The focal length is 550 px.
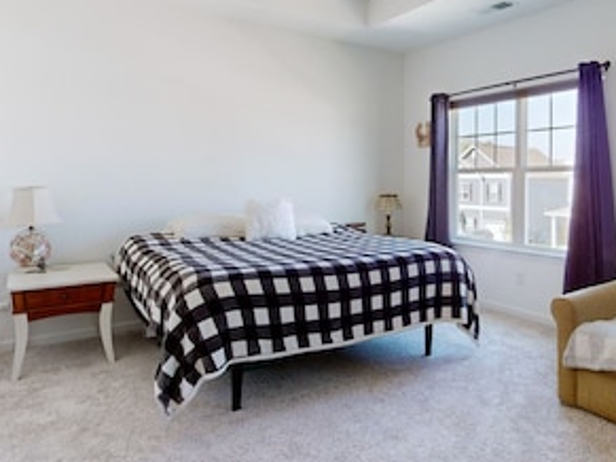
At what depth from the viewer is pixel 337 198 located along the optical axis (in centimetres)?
568

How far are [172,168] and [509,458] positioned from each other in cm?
354

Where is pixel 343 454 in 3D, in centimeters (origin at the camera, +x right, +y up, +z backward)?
(19, -98, -258)

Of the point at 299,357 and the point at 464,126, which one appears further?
the point at 464,126

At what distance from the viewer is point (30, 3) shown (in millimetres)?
4335

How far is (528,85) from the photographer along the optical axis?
437 cm

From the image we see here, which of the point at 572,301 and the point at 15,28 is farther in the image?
the point at 15,28

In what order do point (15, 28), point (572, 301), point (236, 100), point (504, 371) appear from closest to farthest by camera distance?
point (572, 301) < point (504, 371) < point (15, 28) < point (236, 100)

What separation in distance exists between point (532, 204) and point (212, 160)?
2.83 m

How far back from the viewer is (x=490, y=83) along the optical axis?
4754 millimetres

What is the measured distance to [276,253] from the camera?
3.72 meters

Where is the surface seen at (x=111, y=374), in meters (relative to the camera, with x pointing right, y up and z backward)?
(-1.17, -0.86, -3.81)

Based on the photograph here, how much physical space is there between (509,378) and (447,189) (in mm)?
2404

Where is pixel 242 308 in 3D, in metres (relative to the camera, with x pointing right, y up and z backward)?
(-0.31, -0.39, -3.01)

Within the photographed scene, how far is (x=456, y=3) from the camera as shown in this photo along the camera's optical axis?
4.12 meters

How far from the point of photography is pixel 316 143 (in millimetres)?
5502

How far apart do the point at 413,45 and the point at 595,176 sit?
2528 millimetres

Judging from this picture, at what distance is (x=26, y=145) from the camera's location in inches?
174

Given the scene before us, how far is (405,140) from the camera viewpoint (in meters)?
5.89

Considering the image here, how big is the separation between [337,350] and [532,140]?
7.93ft

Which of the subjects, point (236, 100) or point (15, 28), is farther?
point (236, 100)

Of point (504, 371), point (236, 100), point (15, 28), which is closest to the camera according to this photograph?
point (504, 371)

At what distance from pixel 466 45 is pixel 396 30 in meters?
0.69
